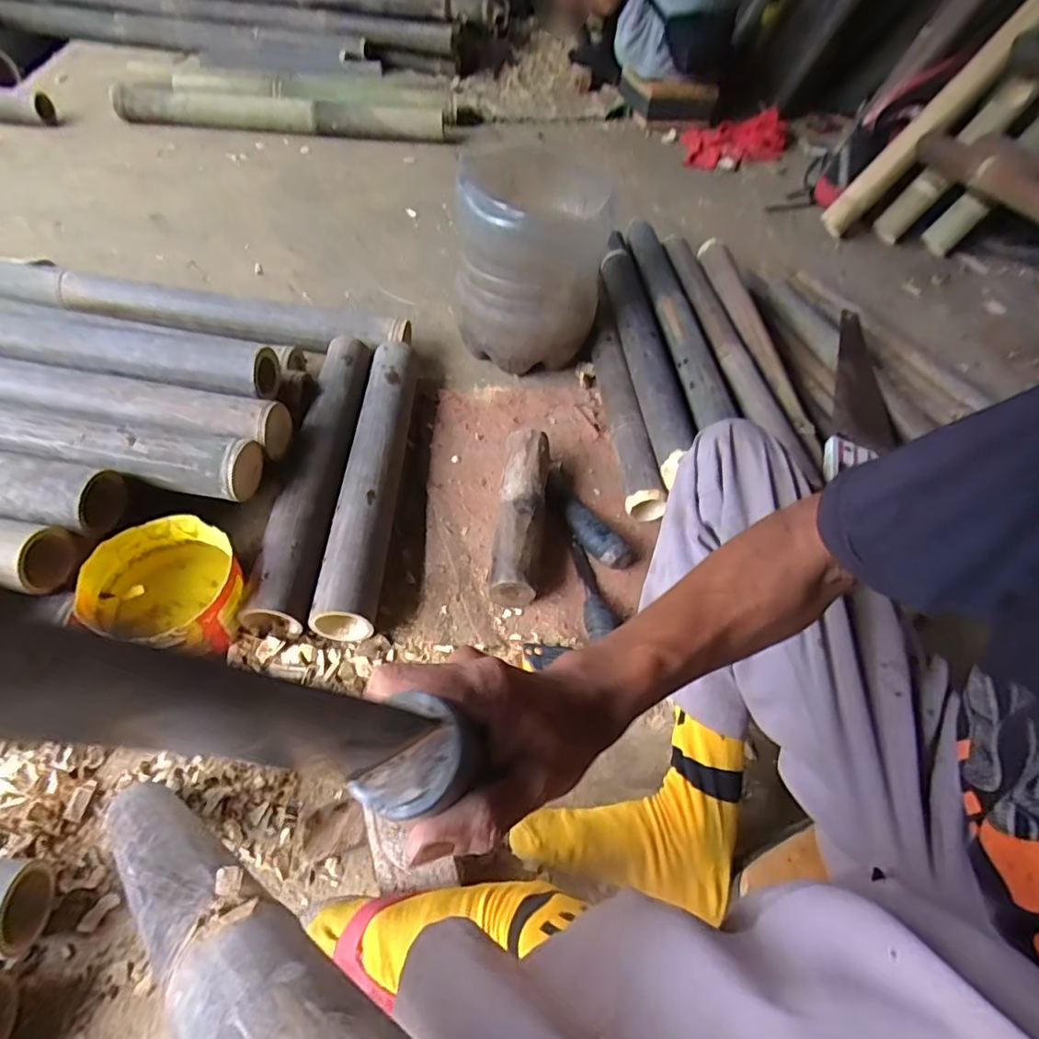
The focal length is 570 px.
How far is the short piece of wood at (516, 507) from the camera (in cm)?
75.7
